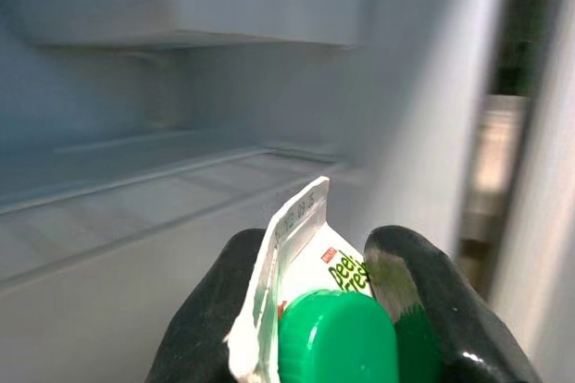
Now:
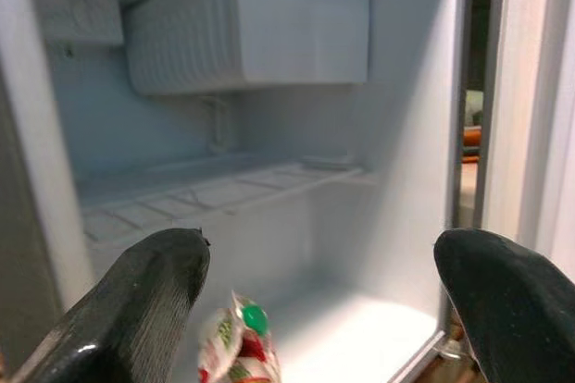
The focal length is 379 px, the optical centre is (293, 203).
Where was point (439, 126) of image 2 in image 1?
[456, 114]
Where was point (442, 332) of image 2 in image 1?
hidden
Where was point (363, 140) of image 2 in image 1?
[349, 125]
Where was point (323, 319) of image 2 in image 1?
hidden
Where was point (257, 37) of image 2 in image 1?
out of view
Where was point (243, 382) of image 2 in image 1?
out of view
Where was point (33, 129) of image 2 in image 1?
out of view
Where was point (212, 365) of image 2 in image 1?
out of view
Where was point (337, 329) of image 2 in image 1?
hidden
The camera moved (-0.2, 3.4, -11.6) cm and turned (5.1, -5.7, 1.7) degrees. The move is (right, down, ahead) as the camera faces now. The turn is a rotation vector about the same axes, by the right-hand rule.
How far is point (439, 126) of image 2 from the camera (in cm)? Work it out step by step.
Same point in image 1: (456, 114)
Lens distortion: small
Corrected for the turn = (456, 114) rotated by (-5.1, 5.7, -1.7) degrees = (497, 140)
Shift in x = 497 - 439 = 58 px
Pixels from centre = 497 - 293 = 204 px
Depth = (focal length · move right - pixels from centre · move ahead) / shift = (379 · (-0.2) - 204 · (-11.6)) / 58 = (-75.8 - (-2366.4)) / 58 = 2290.6 / 58 = 39.5 cm
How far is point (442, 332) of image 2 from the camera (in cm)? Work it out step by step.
Same point in image 1: hidden, so can't triangulate
Depth ≈ 44.2 cm
